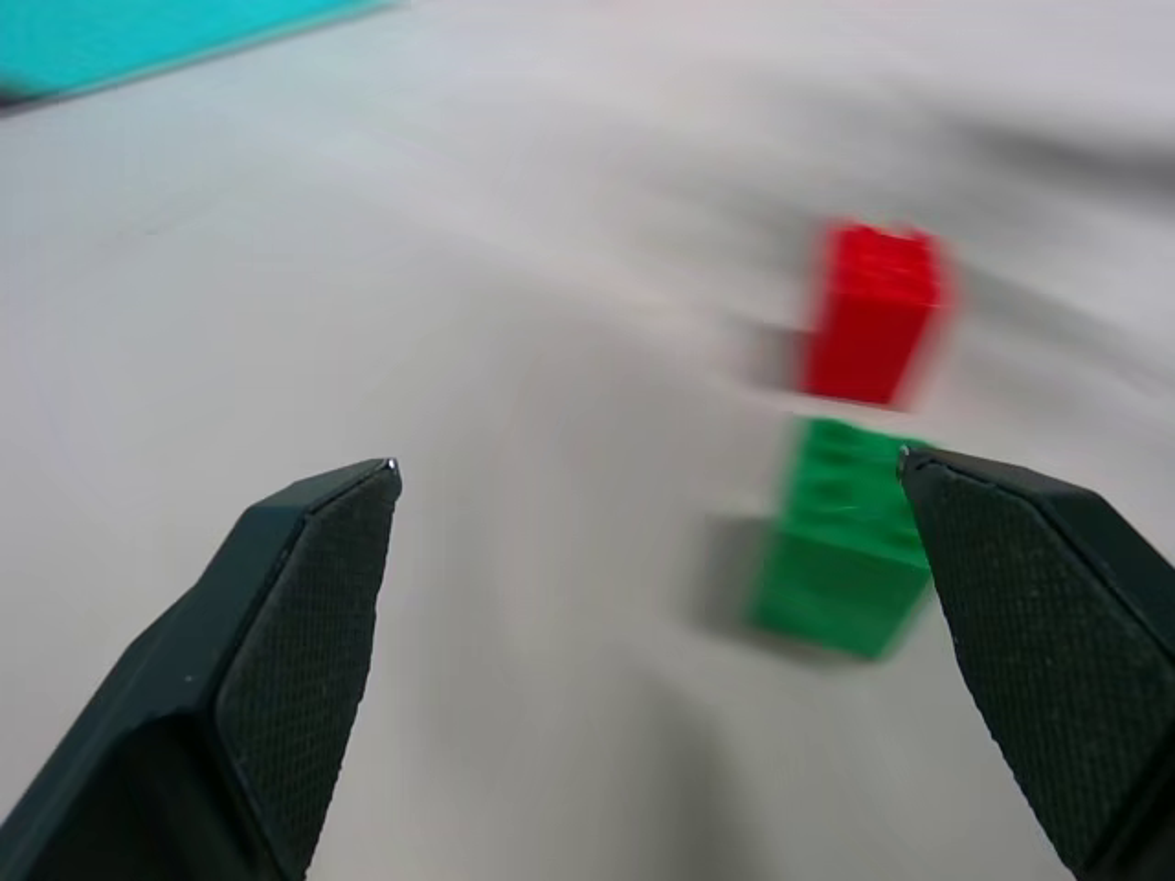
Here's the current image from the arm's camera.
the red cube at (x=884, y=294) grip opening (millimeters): 28
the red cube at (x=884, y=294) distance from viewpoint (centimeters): 18.5
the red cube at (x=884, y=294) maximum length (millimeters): 46
